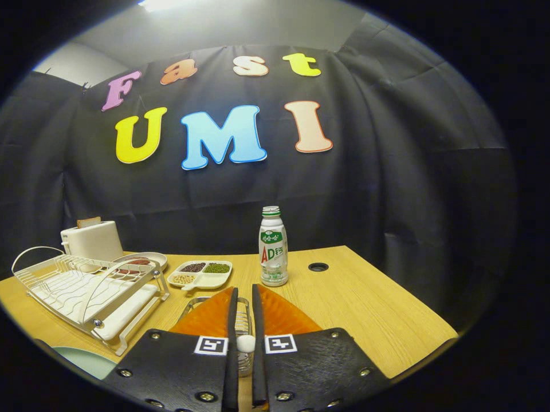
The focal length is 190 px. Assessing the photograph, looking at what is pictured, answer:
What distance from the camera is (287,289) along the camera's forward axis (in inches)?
14.22

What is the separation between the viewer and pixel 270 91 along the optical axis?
68.8cm

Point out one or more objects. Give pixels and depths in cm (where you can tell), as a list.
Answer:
- spoon (246, 343)
- drink bottle (272, 247): 36.3 cm
- pale green plate (82, 361)
- white wire dish rack (87, 292)
- white toaster (92, 240): 34.8 cm
- wire basket (242, 321)

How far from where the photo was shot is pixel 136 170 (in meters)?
0.636

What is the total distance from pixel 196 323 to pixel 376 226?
80.8cm

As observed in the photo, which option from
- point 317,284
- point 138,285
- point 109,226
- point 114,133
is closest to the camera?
point 138,285

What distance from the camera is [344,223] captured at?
2.412 ft

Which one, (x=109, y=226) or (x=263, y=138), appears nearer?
(x=109, y=226)

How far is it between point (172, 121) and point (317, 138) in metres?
0.621

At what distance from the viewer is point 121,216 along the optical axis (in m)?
0.631

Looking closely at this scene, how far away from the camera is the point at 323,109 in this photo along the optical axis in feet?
2.339

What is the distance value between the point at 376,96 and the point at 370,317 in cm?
94.4

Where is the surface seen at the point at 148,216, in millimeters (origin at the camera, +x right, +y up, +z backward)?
(-522, -44, -650)

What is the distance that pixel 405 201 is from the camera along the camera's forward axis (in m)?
0.605

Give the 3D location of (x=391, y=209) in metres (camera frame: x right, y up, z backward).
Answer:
(0.485, -0.009, -0.668)

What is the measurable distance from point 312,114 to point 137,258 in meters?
0.924

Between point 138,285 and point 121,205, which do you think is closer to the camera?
point 138,285

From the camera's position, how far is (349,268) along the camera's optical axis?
44.2 centimetres
